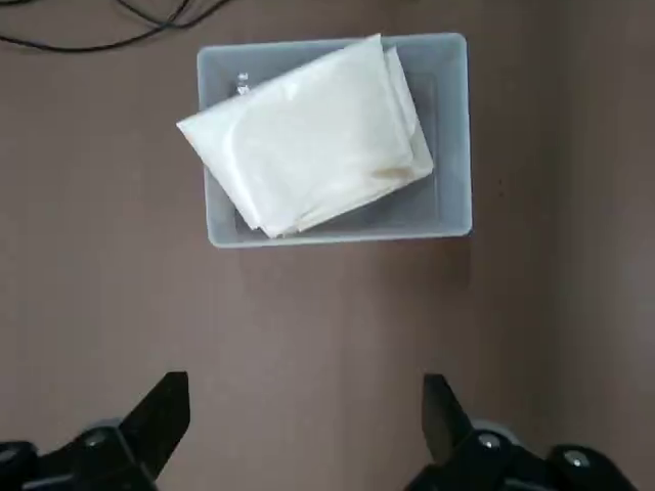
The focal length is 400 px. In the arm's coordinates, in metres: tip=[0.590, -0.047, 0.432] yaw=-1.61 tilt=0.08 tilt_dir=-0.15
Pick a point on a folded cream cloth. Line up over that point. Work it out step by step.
Folded cream cloth: pixel (307, 139)
Going straight down, the gripper lands at: (326, 272)
Error right in the image ~ -0.019 m
Error up in the image ~ 0.169 m
Image right, in the arm's axes = (cos(yaw), sin(yaw)) = (cos(-1.61), sin(-1.61)) = (-0.039, -0.999)
Image up, in the arm's axes = (-sin(yaw), cos(yaw)) = (0.999, -0.039)
Move = error right * image right + error up * image up = -0.019 * (-0.039, -0.999) + 0.169 * (0.999, -0.039) = (0.170, 0.012) m
Target = tip + move = (0.590, -0.047) + (0.170, 0.012) = (0.760, -0.035) m
Distance to move = sqrt(0.170**2 + 0.012**2) = 0.170 m
Lined up before the move (within 0.02 m)? 0.170 >= 0.02, so no
